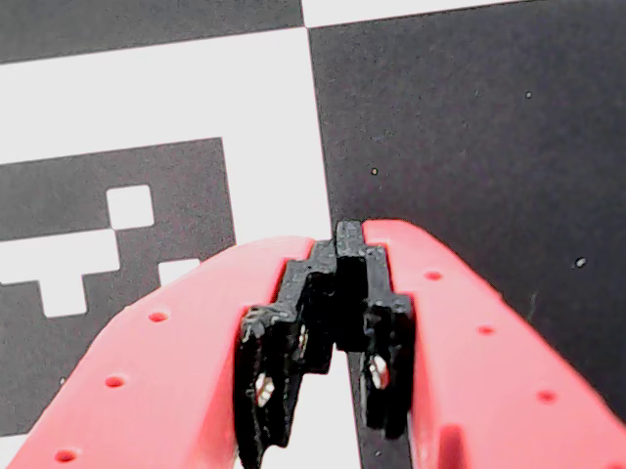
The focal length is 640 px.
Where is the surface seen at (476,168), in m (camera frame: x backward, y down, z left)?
(-0.081, -0.008, -0.018)

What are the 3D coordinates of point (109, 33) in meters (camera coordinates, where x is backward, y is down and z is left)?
(-0.081, -0.026, 0.029)

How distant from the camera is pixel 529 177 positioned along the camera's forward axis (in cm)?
8.1

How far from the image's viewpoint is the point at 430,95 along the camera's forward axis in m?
0.08

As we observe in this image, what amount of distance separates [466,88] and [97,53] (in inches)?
1.88

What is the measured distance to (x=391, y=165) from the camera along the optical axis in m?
0.08

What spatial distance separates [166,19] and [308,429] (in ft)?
0.19

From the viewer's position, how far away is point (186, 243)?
0.08 m

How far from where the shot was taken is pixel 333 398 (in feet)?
0.28

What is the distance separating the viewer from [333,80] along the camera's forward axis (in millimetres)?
81

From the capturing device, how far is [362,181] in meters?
0.08

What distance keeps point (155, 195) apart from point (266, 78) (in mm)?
21

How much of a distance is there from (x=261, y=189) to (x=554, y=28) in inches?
1.66

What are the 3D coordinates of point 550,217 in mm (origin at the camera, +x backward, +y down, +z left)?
(-81, -2, -27)

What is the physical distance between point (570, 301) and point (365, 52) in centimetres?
4.1

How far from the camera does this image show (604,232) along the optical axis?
8.1 cm

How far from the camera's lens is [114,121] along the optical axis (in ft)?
0.27

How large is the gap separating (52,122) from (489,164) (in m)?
0.06
